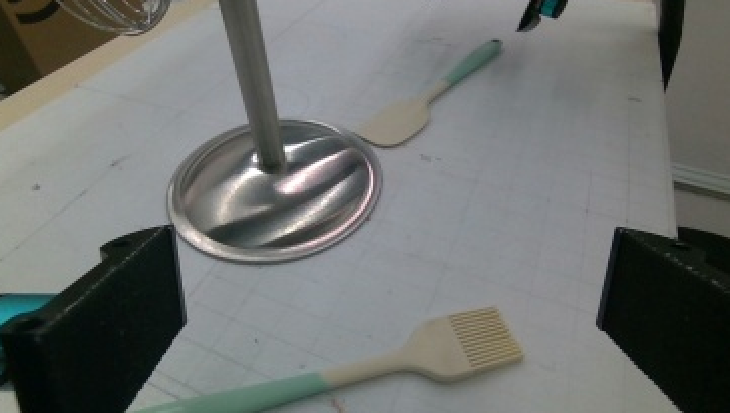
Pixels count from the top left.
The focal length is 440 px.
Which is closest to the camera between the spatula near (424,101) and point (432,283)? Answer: Point (432,283), I think.
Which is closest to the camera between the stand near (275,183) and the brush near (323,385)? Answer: The brush, I think.
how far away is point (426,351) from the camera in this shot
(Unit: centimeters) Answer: 20.8 centimeters or so.
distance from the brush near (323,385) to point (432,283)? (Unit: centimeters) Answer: Around 8.2 centimeters, point to point.
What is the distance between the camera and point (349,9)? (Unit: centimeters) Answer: I'd say 52.4 centimeters.
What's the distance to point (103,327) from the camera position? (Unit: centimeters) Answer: Its depth is about 6.6 centimeters.
